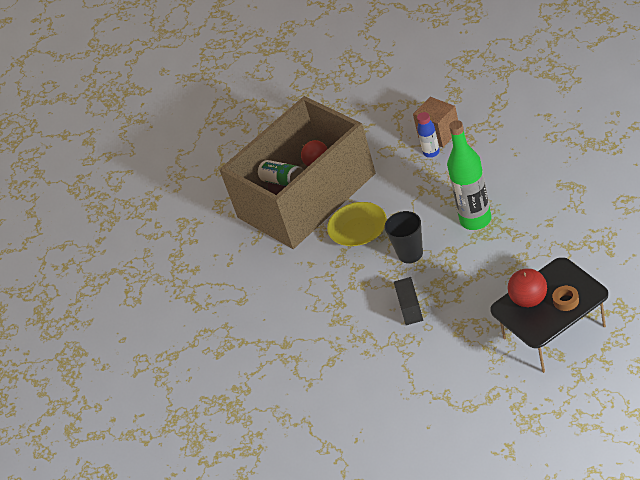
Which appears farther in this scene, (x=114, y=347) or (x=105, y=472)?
(x=114, y=347)

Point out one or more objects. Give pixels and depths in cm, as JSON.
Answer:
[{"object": "bottle", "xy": [467, 181], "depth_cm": 322.6}]

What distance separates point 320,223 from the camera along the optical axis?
3465 mm

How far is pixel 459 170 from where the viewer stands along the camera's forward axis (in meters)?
3.208

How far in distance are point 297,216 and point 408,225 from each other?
271mm

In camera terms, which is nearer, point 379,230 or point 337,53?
point 379,230

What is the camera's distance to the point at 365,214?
344.5cm

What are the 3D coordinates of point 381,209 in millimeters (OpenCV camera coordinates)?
(147, -73, 3421)

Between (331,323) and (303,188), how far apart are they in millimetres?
340

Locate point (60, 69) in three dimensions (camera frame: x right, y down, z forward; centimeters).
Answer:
(-75.2, -49.4, 413.9)

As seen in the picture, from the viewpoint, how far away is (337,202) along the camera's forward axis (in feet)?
11.420

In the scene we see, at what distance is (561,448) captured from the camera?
9.441 ft

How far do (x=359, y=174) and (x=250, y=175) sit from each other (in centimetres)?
26.7

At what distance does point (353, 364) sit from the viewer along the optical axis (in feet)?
10.322

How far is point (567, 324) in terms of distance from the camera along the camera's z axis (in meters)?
2.953

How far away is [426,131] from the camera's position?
11.418 feet

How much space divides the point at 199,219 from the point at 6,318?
53.1 cm

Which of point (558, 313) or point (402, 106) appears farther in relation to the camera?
point (402, 106)
